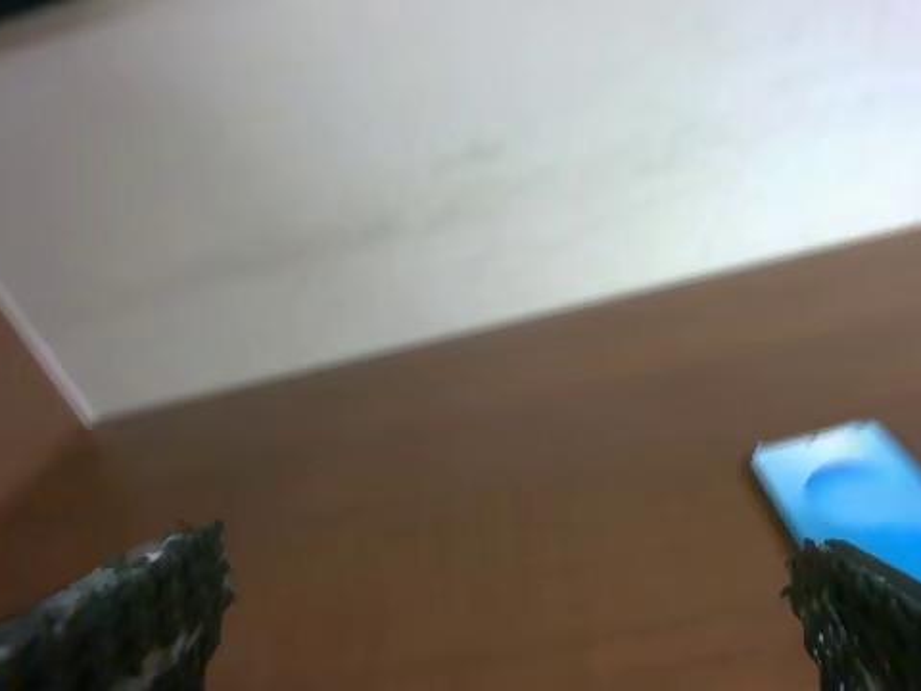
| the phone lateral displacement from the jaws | right by 172 millimeters |
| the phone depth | 322 millimeters |
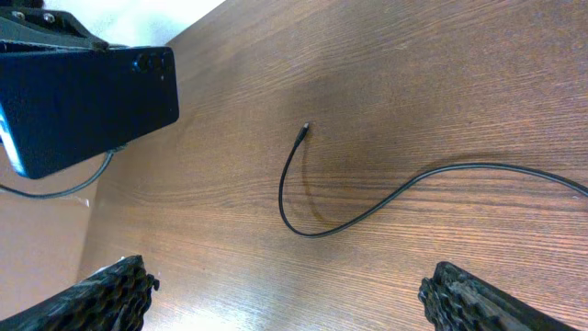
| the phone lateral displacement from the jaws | left by 145 millimeters |
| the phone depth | 209 millimeters |
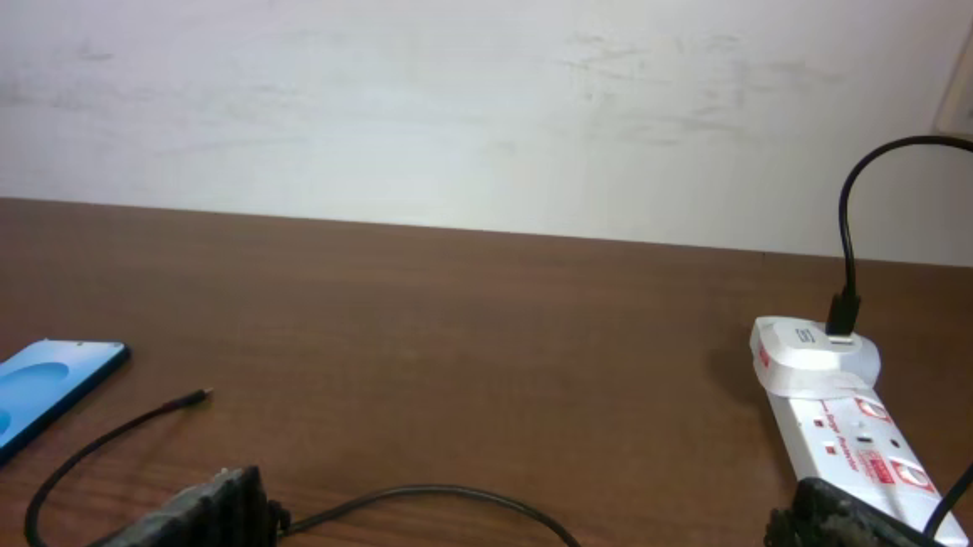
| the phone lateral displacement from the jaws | left by 336 millimeters |
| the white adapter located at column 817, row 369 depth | 337 millimeters |
